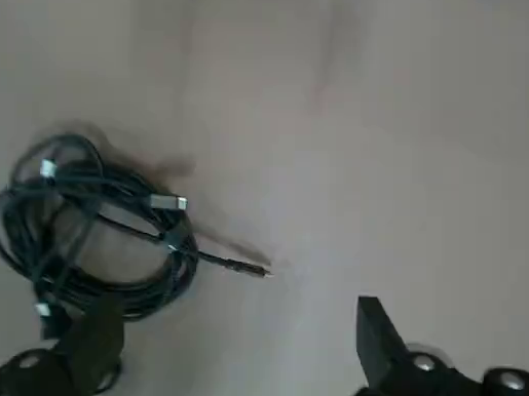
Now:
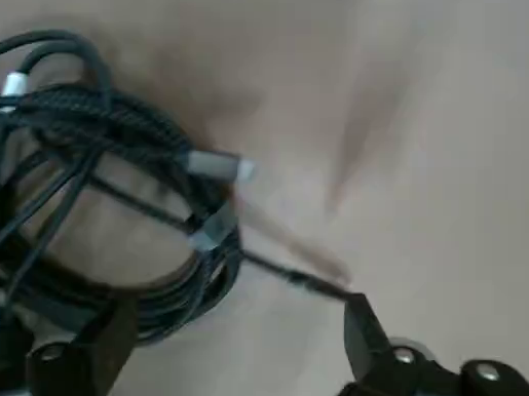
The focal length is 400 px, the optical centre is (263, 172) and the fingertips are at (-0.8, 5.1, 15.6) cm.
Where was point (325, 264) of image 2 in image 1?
[252, 254]
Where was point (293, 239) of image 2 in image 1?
[229, 240]
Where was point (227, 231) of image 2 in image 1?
[181, 240]
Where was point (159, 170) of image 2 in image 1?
[136, 207]
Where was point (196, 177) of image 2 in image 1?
[158, 209]
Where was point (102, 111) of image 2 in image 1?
[98, 175]
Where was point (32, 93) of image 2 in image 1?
[57, 168]
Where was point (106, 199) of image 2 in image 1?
[108, 228]
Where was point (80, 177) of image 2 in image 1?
[90, 215]
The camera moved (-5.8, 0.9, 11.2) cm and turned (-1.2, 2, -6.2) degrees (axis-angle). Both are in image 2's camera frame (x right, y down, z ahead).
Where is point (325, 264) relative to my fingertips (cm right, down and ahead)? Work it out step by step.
Match in image 1: (252, 254)
Lens distortion: small
Corrected for the turn = (252, 254) rotated by (1.2, -2, 6.2) degrees = (230, 243)
Disparity in x = 230 − 325 = -95 px
Pixels from centre = 230 − 263 = -33 px
Depth = (focal length × move right − pixels from centre × move ahead) / disparity = (400 × (-5.8) − (-33) × 11.2) / (-95) = (-2320 − (-369.6)) / (-95) = -1950.4 / (-95) = 20.5 cm
Right of the camera = (x − centre x) × depth / focal length = (325 − 263) × 20.5 / 400 = 3.2 cm
Down from the camera = (y − centre y) × depth / focal length = (264 − 172) × 20.5 / 400 = 4.7 cm
From the fingertips = (right, down, depth) − fingertips = (3.2, 4.7, 20.5) − (-0.8, 5.1, 15.6) = (4.0, -0.4, 4.9) cm
Between the fingers? no
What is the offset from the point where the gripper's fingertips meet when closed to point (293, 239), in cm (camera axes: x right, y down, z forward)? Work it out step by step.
Match in image 1: (229, 240)
Lens distortion: small
Corrected for the turn = (229, 240) rotated by (1.2, -2, 6.2) degrees = (208, 227)
Disparity in x = 208 − 293 = -85 px
Pixels from centre = 208 − 263 = -55 px
Depth = (focal length × move right − pixels from centre × move ahead) / disparity = (400 × (-5.8) − (-55) × 11.2) / (-85) = (-2320 − (-616)) / (-85) = -1704 / (-85) = 20.0 cm
Right of the camera = (x − centre x) × depth / focal length = (293 − 263) × 20.0 / 400 = 1.5 cm
Down from the camera = (y − centre y) × depth / focal length = (239 − 172) × 20.0 / 400 = 3.4 cm
From the fingertips = (right, down, depth) − fingertips = (1.5, 3.4, 20.0) − (-0.8, 5.1, 15.6) = (2.3, -1.7, 4.4) cm
Between the fingers? no
